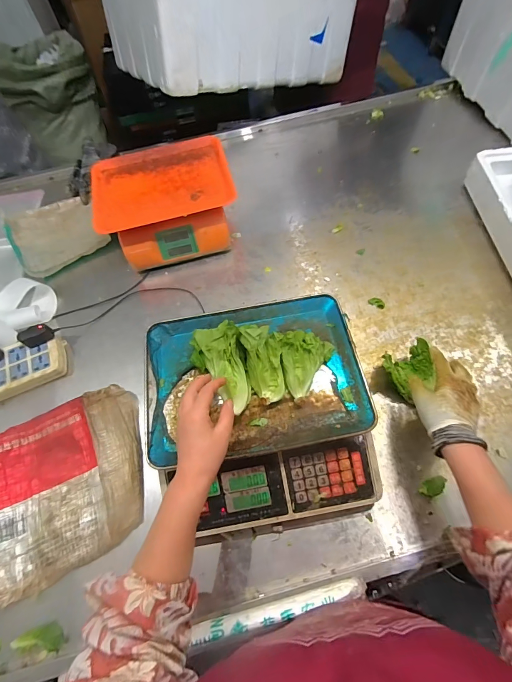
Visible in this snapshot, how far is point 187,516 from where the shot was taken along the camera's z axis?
35.1 centimetres

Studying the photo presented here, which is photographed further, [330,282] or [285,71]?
[285,71]

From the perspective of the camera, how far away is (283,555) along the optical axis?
0.48 meters

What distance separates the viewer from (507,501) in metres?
0.38

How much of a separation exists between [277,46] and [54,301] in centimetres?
87.5

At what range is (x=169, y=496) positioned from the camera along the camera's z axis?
36.4cm

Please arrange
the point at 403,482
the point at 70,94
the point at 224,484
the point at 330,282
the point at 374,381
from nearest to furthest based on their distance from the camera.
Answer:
the point at 224,484 → the point at 403,482 → the point at 374,381 → the point at 330,282 → the point at 70,94

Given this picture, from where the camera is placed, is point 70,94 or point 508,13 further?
point 70,94

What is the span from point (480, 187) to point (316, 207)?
36.0 centimetres

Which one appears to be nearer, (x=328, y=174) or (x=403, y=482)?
(x=403, y=482)

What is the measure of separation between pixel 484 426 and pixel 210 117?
5.137ft

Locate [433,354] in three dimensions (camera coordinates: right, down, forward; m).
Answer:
(0.281, 0.022, 0.519)

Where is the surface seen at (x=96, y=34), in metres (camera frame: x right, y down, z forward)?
(-0.719, -1.382, 1.480)

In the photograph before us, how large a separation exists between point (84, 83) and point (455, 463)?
1.88 meters

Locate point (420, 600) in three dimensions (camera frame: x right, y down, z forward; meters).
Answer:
(0.529, 0.836, 1.056)

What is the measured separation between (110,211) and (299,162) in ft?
1.72

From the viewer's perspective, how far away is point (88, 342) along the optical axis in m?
0.69

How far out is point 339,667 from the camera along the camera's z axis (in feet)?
0.72

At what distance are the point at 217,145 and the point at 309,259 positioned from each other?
0.33m

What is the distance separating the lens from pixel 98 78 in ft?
5.26

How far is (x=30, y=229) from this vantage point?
0.81 meters

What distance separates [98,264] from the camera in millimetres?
778

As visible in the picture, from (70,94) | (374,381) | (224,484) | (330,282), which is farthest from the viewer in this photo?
(70,94)
